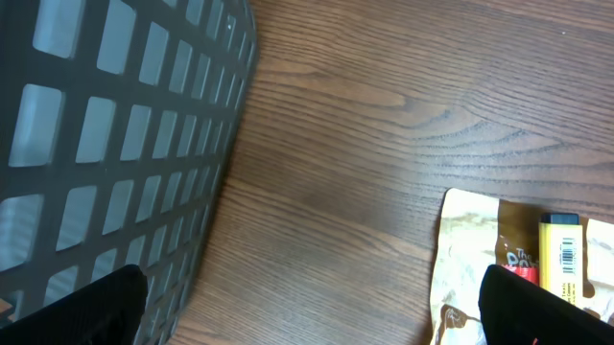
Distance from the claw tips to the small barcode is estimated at 22.6 cm.
